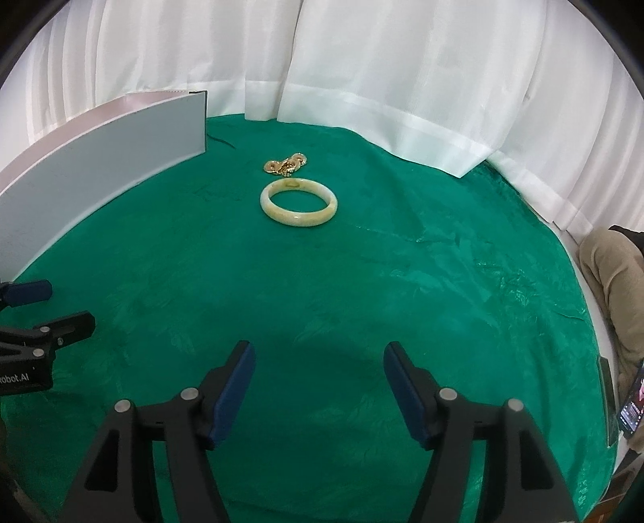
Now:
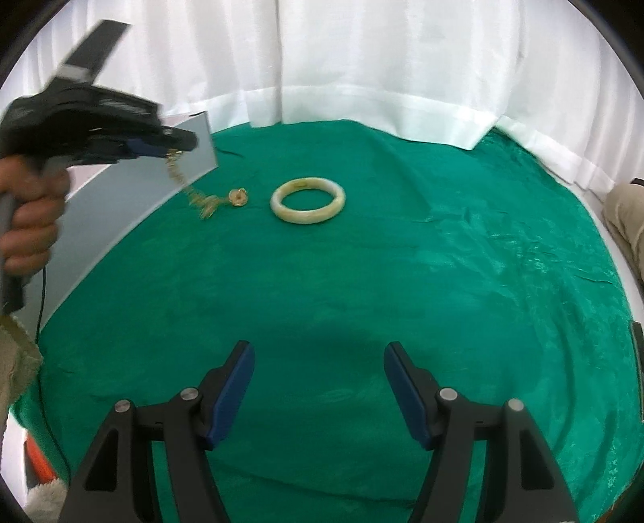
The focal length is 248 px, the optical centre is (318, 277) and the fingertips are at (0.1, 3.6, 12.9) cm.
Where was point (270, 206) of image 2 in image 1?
[259, 202]
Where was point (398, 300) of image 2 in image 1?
[390, 318]
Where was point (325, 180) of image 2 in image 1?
[318, 184]
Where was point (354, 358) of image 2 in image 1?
[346, 376]
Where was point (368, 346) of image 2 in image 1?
[361, 364]
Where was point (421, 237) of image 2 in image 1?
[412, 257]
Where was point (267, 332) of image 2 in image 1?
[252, 339]
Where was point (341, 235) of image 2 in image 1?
[332, 243]
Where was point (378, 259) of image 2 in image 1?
[370, 273]
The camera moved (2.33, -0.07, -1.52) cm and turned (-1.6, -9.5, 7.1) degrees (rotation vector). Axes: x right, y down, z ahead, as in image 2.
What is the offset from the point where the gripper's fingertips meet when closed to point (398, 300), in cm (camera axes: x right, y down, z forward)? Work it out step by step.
Match in image 1: (390, 318)
Lens distortion: small
With the camera's turn undone = (390, 318) rotated by (1.6, 9.5, -7.1) degrees = (441, 301)
Disparity in x = 441 − 398 = 43 px
Pixels from centre = 441 − 318 = 123 px
Depth = (focal length × move right − pixels from centre × move ahead) / disparity = (248 × 2.33 − 123 × (-1.52)) / 43 = (577.84 − (-186.96)) / 43 = 764.8 / 43 = 17.8 cm
Right of the camera ≈ 6.0 cm
Down from the camera ≈ 1.7 cm
Offset = (right, down, depth) − fingertips = (6.0, 1.7, 17.8) − (0.1, 3.6, 12.9) = (5.9, -1.9, 4.9) cm
Would closing now pinch that exact spot? no
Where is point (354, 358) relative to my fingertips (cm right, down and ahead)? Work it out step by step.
Match in image 1: (346, 376)
Lens distortion: small
With the camera's turn undone = (346, 376) rotated by (1.6, 9.5, -7.1) degrees = (400, 365)
Disparity in x = 400 − 354 = 46 px
Pixels from centre = 400 − 318 = 82 px
Depth = (focal length × move right − pixels from centre × move ahead) / disparity = (248 × 2.33 − 82 × (-1.52)) / 46 = (577.84 − (-124.64)) / 46 = 702.48 / 46 = 15.3 cm
Right of the camera ≈ 2.3 cm
Down from the camera ≈ 5.2 cm
Offset = (right, down, depth) − fingertips = (2.3, 5.2, 15.3) − (0.1, 3.6, 12.9) = (2.2, 1.6, 2.4) cm
Would closing now pinch that exact spot? no
